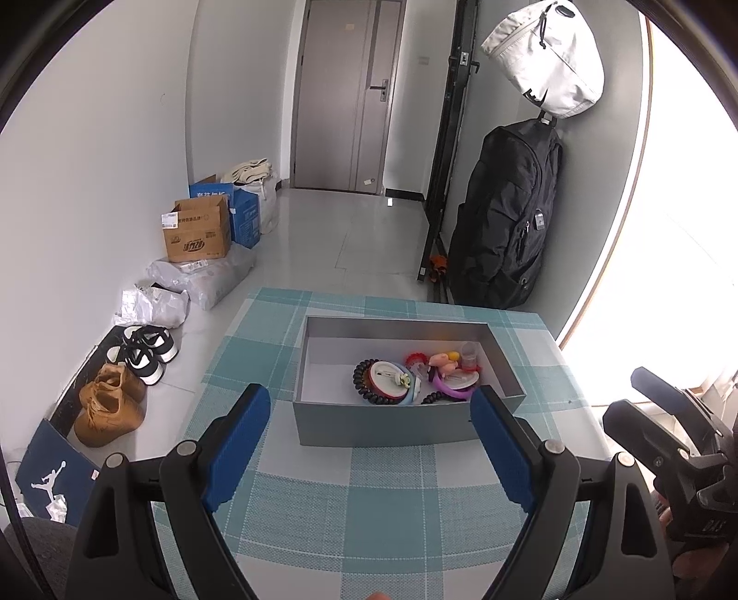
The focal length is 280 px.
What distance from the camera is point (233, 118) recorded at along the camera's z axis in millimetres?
1257

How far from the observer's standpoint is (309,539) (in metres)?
0.152

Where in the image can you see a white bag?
[549, 56]

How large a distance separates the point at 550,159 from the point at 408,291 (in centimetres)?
85.0

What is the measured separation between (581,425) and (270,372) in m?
0.352

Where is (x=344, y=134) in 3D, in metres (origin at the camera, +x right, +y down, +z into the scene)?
(-0.203, -1.559, 2.101)

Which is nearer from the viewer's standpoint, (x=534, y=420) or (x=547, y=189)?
(x=534, y=420)

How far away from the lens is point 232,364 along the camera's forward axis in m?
0.270

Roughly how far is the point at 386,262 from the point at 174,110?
4.143 ft

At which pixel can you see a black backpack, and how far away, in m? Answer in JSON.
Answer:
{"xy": [503, 217], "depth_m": 0.486}

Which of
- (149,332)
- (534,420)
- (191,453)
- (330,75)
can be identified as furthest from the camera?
(330,75)

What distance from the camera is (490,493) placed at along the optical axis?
0.619 feet

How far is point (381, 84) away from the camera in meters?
1.794

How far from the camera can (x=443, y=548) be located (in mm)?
152

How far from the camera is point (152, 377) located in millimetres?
649

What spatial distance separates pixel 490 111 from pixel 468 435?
44.16 inches

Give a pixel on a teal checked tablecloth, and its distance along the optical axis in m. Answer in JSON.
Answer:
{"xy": [392, 503], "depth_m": 0.182}

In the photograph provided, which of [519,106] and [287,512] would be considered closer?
[287,512]

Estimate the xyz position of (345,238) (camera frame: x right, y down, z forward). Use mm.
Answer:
(-132, -439, 1591)

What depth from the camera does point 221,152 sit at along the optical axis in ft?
4.155

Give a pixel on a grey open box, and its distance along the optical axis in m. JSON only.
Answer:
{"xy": [388, 429], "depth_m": 0.203}
